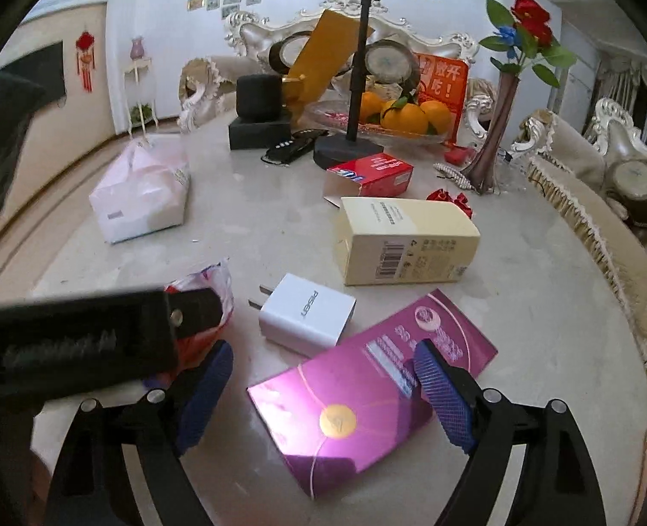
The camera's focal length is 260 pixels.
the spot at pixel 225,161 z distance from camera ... 13.7 inches
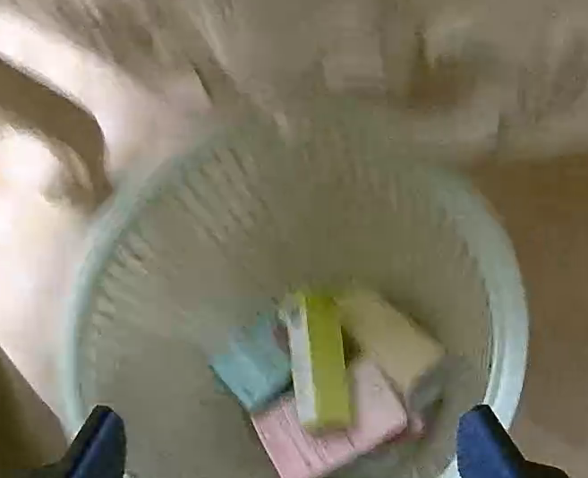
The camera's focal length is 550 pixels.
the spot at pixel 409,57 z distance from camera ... 6.8 inches
